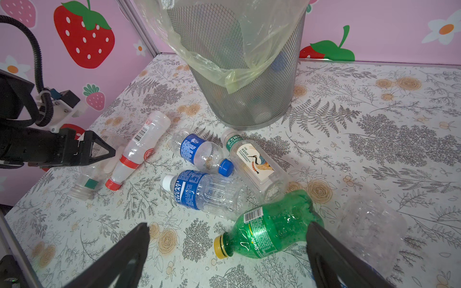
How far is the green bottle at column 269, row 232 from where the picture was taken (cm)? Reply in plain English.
Depth: 21.5 centimetres.
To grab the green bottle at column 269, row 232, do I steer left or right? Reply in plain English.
Easy: right.
